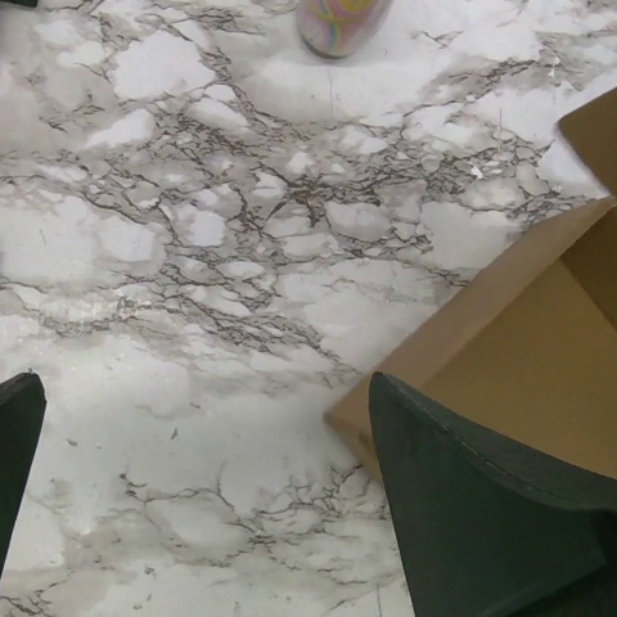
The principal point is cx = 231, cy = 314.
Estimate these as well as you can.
What would the coordinates of the small bottle be in the camera's reference frame (x forward, y left, z up), in mm?
(311, -55, 155)

